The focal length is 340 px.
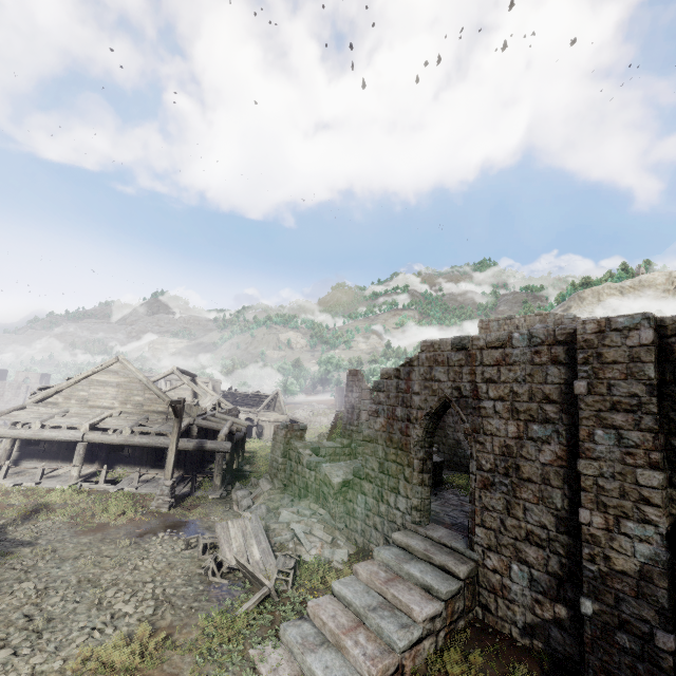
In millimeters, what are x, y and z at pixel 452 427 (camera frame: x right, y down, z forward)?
(7205, 5611, 21250)

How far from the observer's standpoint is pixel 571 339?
8016mm

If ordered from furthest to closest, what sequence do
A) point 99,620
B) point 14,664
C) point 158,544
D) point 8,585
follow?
point 158,544 → point 8,585 → point 99,620 → point 14,664

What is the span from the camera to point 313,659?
22.8 ft

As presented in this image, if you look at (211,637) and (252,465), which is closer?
(211,637)

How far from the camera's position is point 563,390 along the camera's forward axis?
7.99 m

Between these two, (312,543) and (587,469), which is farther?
(312,543)

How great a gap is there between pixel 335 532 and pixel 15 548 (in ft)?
33.5

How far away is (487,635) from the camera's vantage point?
8047mm

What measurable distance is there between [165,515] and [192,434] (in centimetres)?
581

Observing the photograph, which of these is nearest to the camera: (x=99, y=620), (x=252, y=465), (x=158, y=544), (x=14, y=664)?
(x=14, y=664)

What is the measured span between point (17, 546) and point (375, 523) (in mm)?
11473

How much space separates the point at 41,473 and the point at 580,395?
21780 mm

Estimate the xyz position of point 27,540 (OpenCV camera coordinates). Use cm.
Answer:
(-1018, 664, 1109)

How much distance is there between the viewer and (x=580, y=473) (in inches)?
281

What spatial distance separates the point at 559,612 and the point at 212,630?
7.67 metres

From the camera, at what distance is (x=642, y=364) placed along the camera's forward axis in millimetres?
6656

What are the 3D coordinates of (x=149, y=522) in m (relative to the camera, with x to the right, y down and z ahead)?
(-7.43, 7.27, 13.33)

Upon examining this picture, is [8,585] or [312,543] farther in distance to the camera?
[312,543]

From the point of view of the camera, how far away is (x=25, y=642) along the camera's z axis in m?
6.99

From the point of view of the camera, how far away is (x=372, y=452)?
12.5m

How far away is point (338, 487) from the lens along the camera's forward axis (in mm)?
12930

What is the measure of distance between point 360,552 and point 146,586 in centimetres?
659
